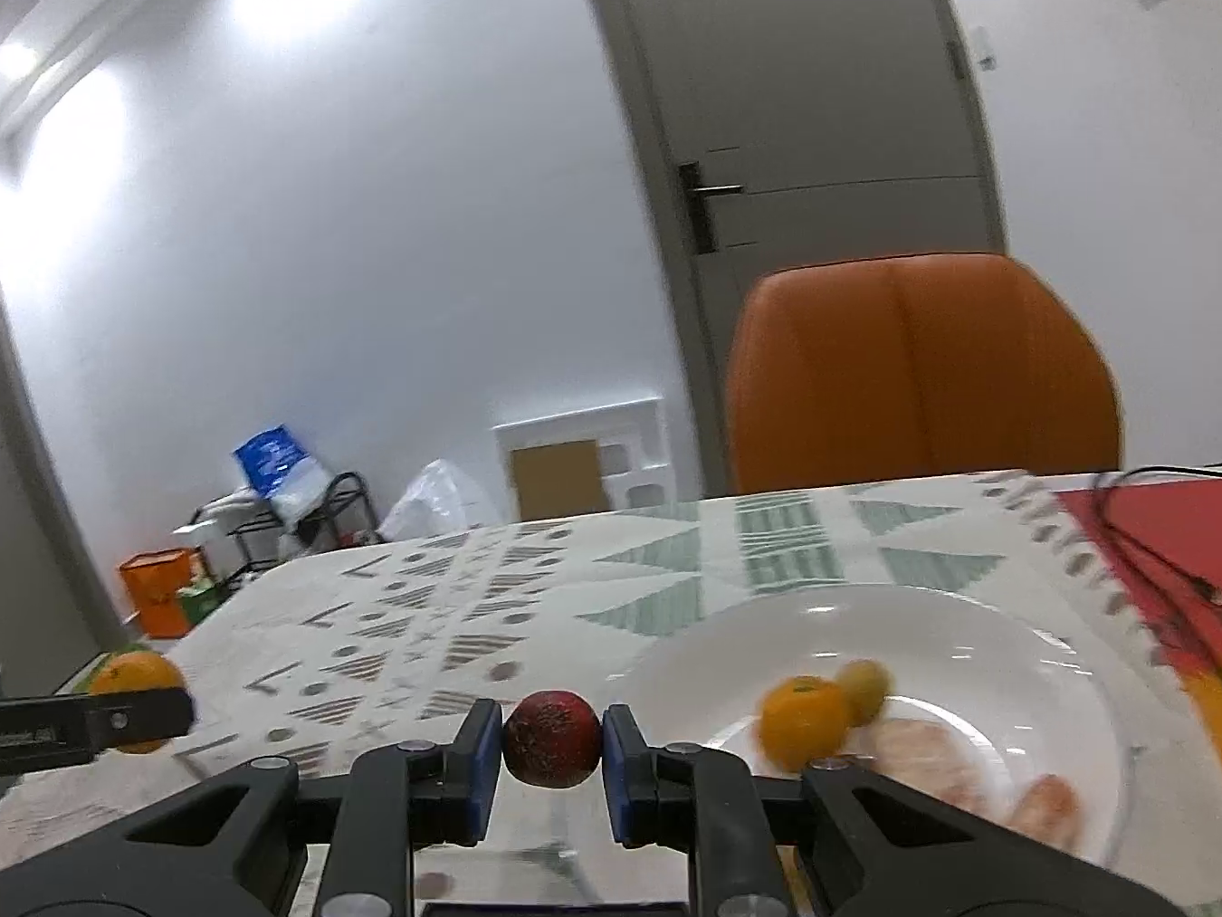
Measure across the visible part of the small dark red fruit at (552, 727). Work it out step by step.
Physical span ≈ 2.0 cm
Edges: (550, 788), (554, 691)
Apparent span = √((554 − 550)² + (788 − 691)²) = 97 px
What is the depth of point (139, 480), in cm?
224.1
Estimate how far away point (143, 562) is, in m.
2.29
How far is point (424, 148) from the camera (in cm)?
151.7
